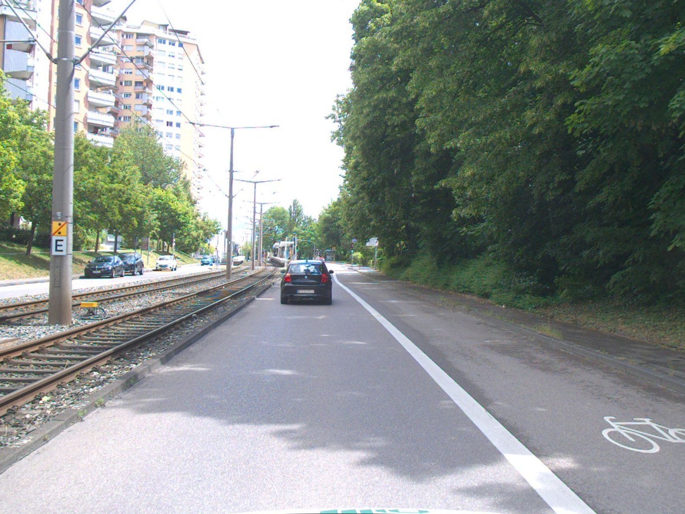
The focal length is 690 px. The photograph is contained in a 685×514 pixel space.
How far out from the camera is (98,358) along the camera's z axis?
32.1 feet

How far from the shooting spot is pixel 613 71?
11.1 meters

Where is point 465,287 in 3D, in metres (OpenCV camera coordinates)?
(4.94, 1.17, 27.77)

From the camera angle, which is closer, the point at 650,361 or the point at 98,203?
the point at 650,361

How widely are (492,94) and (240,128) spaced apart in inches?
1258

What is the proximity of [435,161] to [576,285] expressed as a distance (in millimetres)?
14791

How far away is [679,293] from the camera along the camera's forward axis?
14.9 meters

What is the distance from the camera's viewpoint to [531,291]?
20.3 metres

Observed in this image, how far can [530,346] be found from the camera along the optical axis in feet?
40.6

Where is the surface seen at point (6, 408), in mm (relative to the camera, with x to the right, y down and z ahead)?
(-3340, 1438, 6860)

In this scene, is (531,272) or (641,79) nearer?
(641,79)

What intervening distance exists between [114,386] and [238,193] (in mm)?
40798

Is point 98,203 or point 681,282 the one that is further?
point 98,203

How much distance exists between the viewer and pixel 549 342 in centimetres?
1293

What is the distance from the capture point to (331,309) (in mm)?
20549

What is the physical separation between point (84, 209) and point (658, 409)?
154ft

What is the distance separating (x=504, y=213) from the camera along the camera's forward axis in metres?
20.7

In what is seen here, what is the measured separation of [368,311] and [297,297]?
3.10m

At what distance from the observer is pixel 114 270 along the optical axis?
45.0m

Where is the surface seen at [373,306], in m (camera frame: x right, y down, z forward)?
(1.01, 1.51, 22.04)

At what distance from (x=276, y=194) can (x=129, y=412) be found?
4194 centimetres

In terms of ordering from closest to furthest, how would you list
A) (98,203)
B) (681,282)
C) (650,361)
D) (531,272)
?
1. (650,361)
2. (681,282)
3. (531,272)
4. (98,203)

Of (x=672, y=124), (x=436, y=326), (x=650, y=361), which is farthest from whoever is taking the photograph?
(x=436, y=326)
